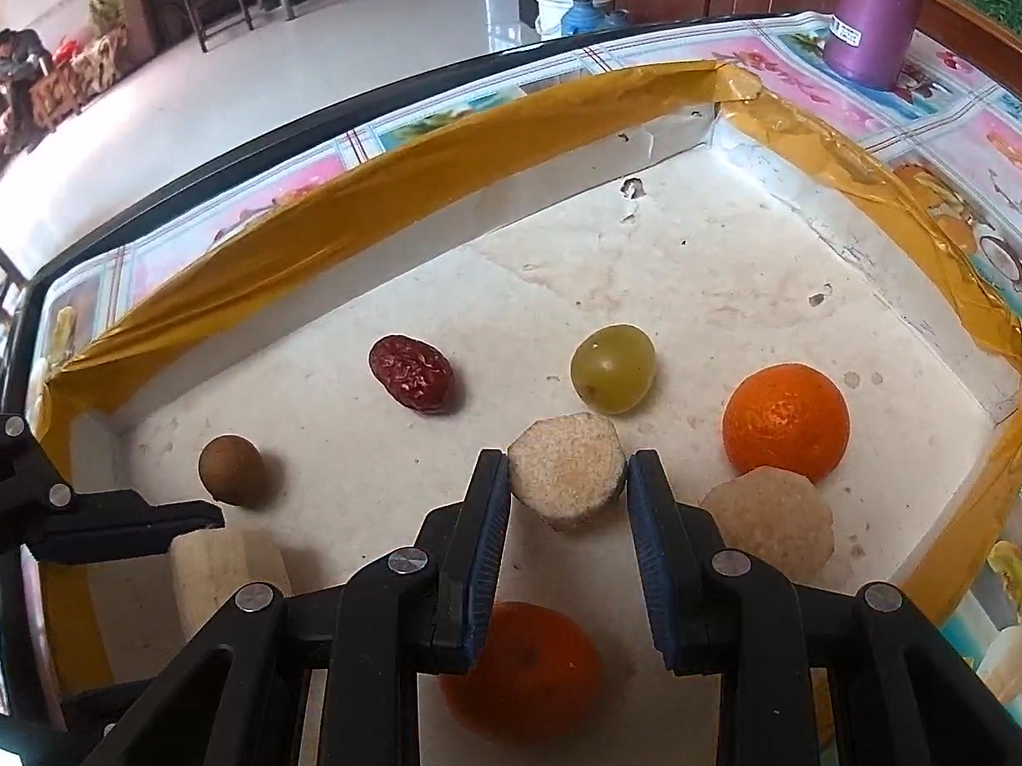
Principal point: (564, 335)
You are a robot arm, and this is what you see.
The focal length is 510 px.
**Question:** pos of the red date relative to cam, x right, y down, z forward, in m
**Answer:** [-0.043, 0.012, 0.141]

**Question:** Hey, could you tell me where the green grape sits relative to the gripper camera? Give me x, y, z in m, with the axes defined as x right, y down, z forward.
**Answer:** [0.014, 0.010, 0.136]

